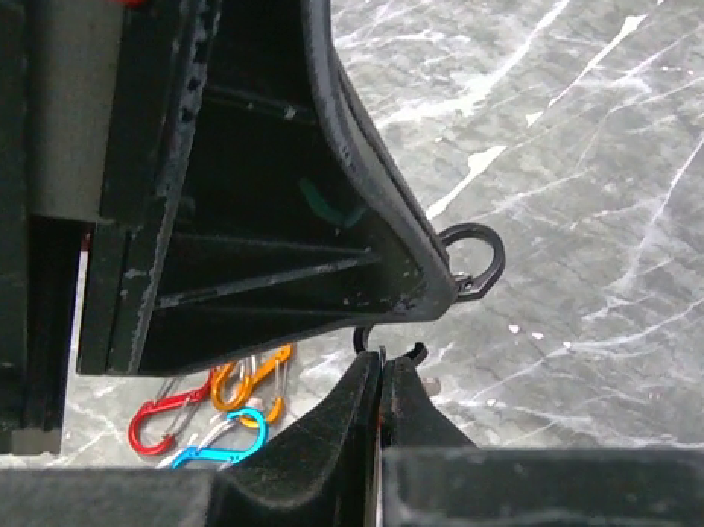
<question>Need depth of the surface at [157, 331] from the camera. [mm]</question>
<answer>Estimated at 119 mm.</answer>
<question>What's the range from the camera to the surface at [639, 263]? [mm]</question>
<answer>The surface at [639, 263] sits about 264 mm away.</answer>
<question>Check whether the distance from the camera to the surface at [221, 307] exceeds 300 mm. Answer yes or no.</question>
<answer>no</answer>
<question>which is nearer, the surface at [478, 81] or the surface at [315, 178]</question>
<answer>The surface at [315, 178], it seems.</answer>
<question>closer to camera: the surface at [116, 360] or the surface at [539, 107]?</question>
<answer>Going with the surface at [116, 360].</answer>
